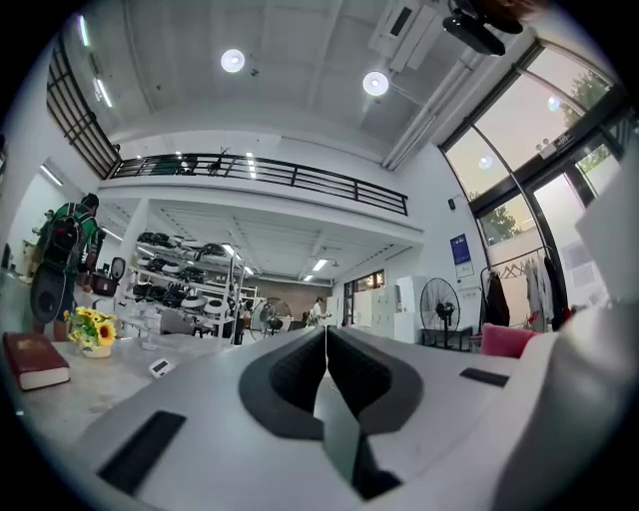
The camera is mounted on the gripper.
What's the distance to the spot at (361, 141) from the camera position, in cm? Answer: 350.4
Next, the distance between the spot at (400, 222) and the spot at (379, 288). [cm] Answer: 167.0
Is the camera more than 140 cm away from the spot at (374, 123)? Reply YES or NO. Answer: YES
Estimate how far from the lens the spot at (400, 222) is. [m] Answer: 2.770
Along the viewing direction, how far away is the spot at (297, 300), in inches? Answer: 217.0
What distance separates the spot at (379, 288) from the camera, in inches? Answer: 137.6
